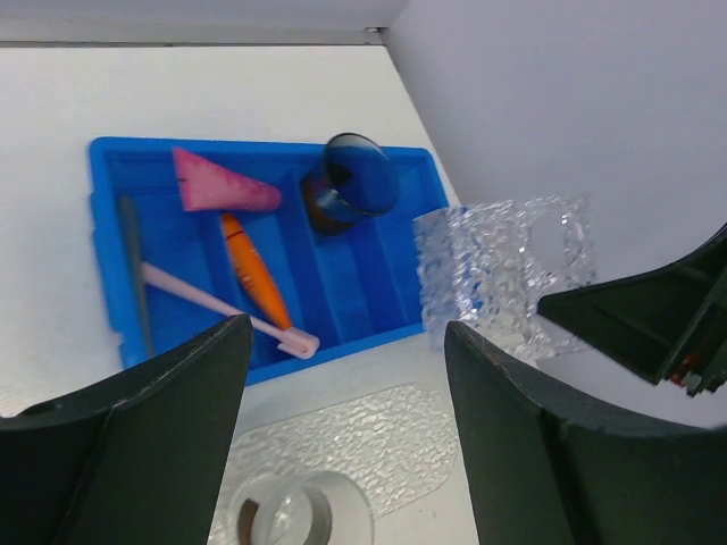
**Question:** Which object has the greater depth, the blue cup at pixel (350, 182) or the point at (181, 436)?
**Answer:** The blue cup at pixel (350, 182).

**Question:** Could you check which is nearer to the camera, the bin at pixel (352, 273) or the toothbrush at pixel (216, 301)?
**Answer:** The toothbrush.

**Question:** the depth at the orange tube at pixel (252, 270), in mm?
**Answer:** 409 mm.

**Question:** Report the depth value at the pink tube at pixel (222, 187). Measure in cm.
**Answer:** 35.1 cm.

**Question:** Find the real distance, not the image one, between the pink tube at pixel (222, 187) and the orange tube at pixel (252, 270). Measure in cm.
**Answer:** 8.7 cm.

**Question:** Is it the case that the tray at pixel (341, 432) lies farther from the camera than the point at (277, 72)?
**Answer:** No.

